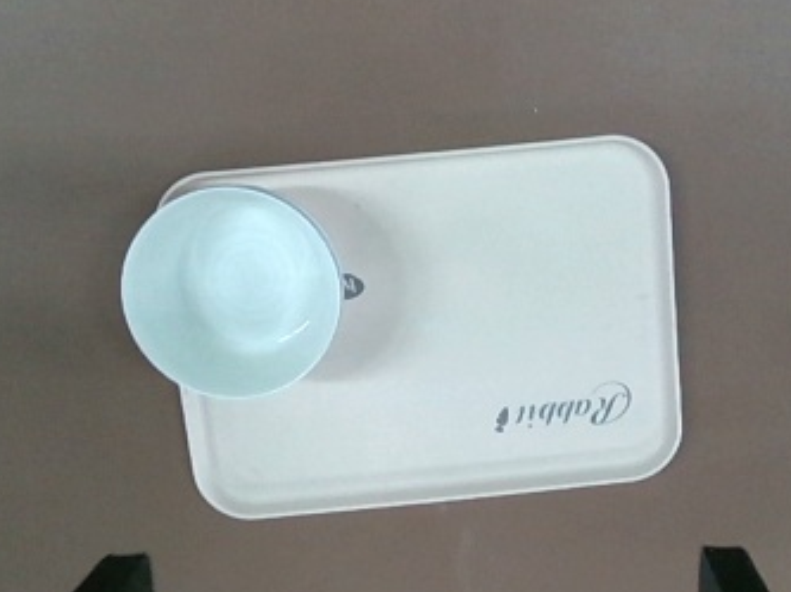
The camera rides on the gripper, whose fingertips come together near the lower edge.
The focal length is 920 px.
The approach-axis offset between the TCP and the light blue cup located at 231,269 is 38 cm.
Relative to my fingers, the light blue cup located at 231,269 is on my left.
